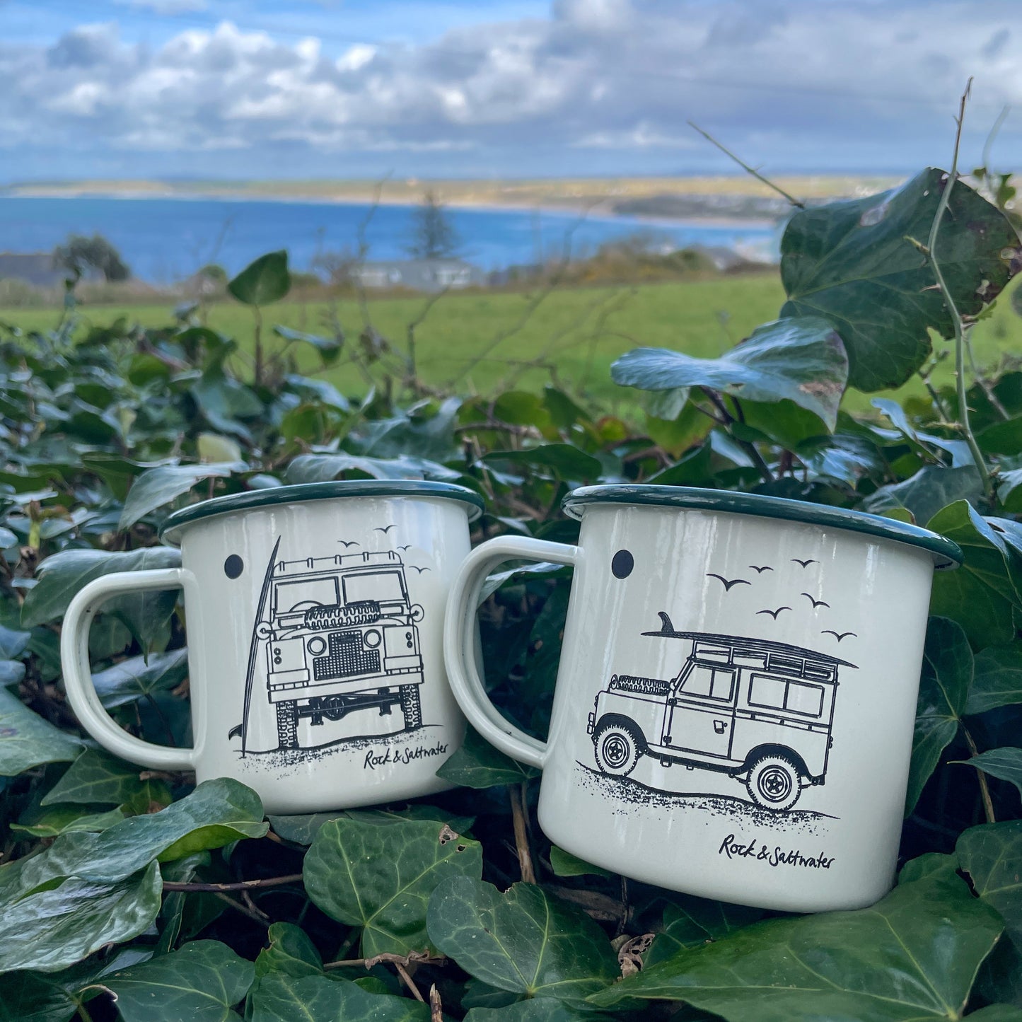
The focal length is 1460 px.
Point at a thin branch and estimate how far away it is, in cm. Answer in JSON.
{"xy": [950, 301], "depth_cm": 39.2}
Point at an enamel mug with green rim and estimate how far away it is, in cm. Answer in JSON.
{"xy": [723, 690], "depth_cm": 33.0}
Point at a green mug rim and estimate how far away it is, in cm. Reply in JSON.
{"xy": [767, 508], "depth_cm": 32.8}
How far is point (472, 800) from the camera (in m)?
0.400
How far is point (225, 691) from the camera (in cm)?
38.0
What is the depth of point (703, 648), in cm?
33.2
